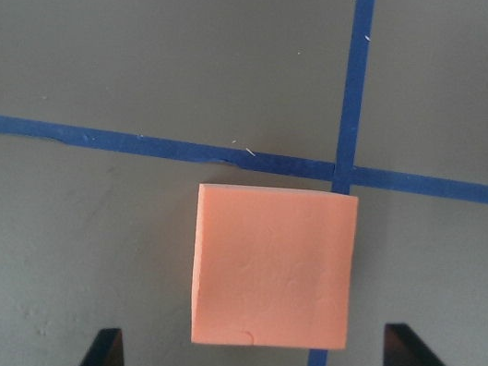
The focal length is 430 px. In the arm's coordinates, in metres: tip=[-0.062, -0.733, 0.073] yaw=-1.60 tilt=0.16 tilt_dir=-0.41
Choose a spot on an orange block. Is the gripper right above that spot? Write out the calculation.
Orange block: at (273, 250)
Spot straight below the gripper: (248, 331)
Gap right in the picture ~ 0.010 m
Gap up in the picture ~ 0.031 m
Picture right, in the arm's axes = (cos(yaw), sin(yaw)) = (cos(-1.60), sin(-1.60)) = (-0.029, -1.000)
Picture up, in the arm's axes = (-sin(yaw), cos(yaw)) = (1.000, -0.029)
Move = gap right * picture right + gap up * picture up = 0.010 * (-0.029, -1.000) + 0.031 * (1.000, -0.029) = (0.031, -0.011) m
New position = tip + move = (-0.062, -0.733) + (0.031, -0.011) = (-0.031, -0.744) m
Length of the move = sqrt(0.031**2 + (-0.011)**2) = 0.033 m
Lined up (within 0.02 m)? 0.033 >= 0.02, so no
